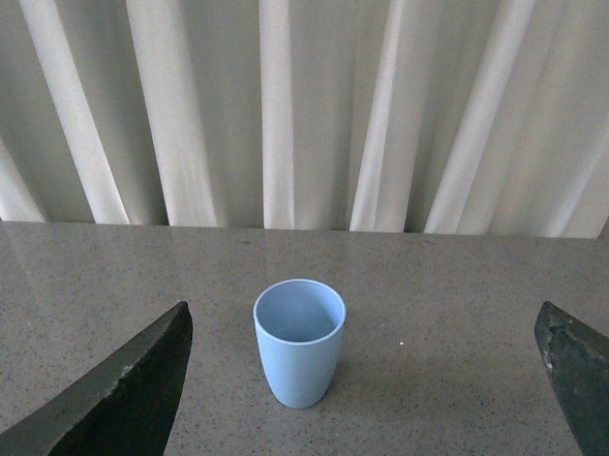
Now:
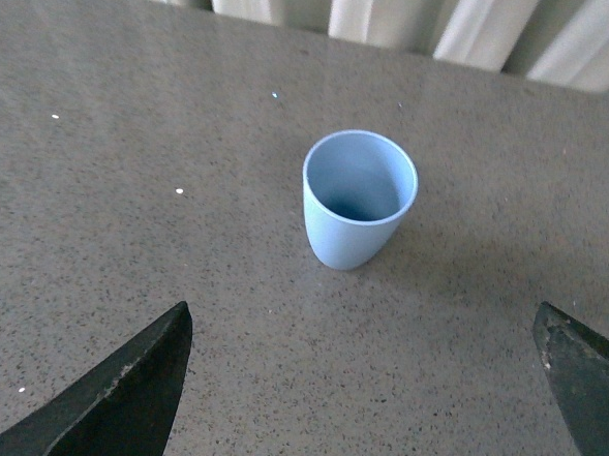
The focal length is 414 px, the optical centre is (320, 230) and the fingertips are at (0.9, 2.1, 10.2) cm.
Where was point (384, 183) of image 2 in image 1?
[322, 320]
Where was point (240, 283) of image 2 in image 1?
[209, 440]
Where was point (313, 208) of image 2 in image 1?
[266, 340]
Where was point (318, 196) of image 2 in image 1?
[268, 331]
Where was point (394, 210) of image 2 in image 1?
[332, 329]
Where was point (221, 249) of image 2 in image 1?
[189, 411]
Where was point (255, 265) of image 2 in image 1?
[223, 419]
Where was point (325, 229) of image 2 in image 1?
[279, 357]
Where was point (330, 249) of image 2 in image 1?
[287, 381]
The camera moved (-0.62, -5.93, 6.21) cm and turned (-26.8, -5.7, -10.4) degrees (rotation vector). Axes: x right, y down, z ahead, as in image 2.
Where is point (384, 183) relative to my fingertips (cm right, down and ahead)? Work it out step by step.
Match in image 1: (322, 320)
Lens distortion: small
Corrected for the turn = (322, 320) rotated by (26.8, 5.7, 10.4) degrees = (366, 126)
Disparity in y = 126 − 183 = -57 px
Pixels from centre = 126 − 230 = -104 px
Depth = (focal length × move down − pixels from centre × move ahead) ÷ disparity = (414 × (-5.93) − (-104) × 6.21) ÷ (-57) = (-2455.02 − (-645.84)) ÷ (-57) = -1809.18 ÷ (-57) = 31.7 cm
Right of the camera = (x − centre x) × depth ÷ focal length = (384 − 320) × 31.7 ÷ 414 = 4.9 cm
Down from the camera = (y − centre y) × depth ÷ focal length = (183 − 230) × 31.7 ÷ 414 = -3.6 cm
From the fingertips = (right, down, depth) − fingertips = (4.9, -3.6, 31.7) − (0.9, 2.1, 10.2) = (4.0, -5.7, 21.5) cm
Between the fingers? no
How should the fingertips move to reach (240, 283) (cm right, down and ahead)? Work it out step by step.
Match in image 1: (209, 440)
Lens distortion: small
Corrected for the turn = (209, 440) rotated by (26.8, 5.7, 10.4) degrees = (246, 213)
Disparity in y = 213 − 283 = -70 px
Pixels from centre = 213 − 230 = -17 px
Depth = (focal length × move down − pixels from centre × move ahead) ÷ disparity = (414 × (-5.93) − (-17) × 6.21) ÷ (-70) = (-2455.02 − (-105.57)) ÷ (-70) = -2349.45 ÷ (-70) = 33.6 cm
Right of the camera = (x − centre x) × depth ÷ focal length = (240 − 320) × 33.6 ÷ 414 = -6.5 cm
Down from the camera = (y − centre y) × depth ÷ focal length = (283 − 230) × 33.6 ÷ 414 = 4.3 cm
From the fingertips = (right, down, depth) − fingertips = (-6.5, 4.3, 33.6) − (0.9, 2.1, 10.2) = (-7.4, 2.2, 23.4) cm
Between the fingers? no
